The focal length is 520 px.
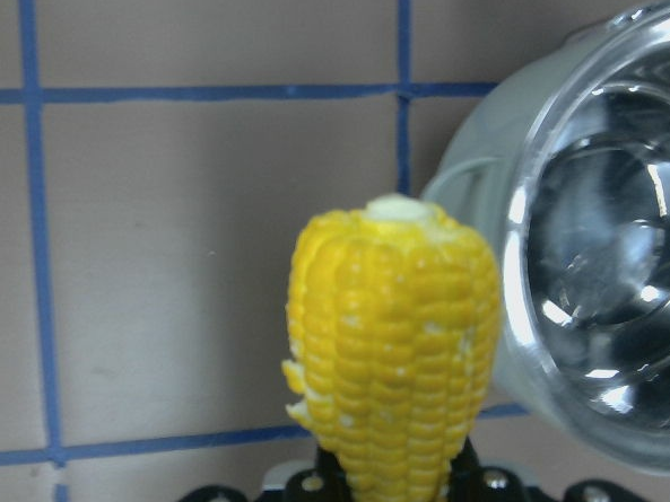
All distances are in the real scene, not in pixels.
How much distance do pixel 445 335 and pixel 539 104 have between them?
179mm

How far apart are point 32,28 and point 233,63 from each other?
0.416 feet

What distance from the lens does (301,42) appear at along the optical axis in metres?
0.36

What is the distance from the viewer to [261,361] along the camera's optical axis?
37.1 cm

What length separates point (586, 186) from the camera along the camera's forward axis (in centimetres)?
35.3

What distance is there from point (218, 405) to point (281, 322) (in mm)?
73

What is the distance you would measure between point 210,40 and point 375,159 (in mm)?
136

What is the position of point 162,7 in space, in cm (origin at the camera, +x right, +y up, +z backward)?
(-11.3, 15.9, -34.4)

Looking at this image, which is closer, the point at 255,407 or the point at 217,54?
the point at 217,54

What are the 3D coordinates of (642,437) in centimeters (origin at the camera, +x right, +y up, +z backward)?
(16.4, -9.9, -27.5)

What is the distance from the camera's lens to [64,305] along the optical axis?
13.89 inches

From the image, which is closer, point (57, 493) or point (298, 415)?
point (298, 415)

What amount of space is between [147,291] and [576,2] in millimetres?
367

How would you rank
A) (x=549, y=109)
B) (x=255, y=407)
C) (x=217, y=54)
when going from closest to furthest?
1. (x=549, y=109)
2. (x=217, y=54)
3. (x=255, y=407)

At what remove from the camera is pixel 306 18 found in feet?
1.17

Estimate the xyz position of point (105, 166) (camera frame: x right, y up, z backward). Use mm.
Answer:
(-151, 56, -348)

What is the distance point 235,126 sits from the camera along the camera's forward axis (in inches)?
13.99

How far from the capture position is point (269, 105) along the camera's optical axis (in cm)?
35.7

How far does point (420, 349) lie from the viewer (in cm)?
10.6

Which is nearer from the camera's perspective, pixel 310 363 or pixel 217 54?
pixel 310 363

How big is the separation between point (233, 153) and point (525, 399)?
0.24 m

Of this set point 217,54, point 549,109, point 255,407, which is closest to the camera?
point 549,109

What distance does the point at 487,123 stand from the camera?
0.29 metres
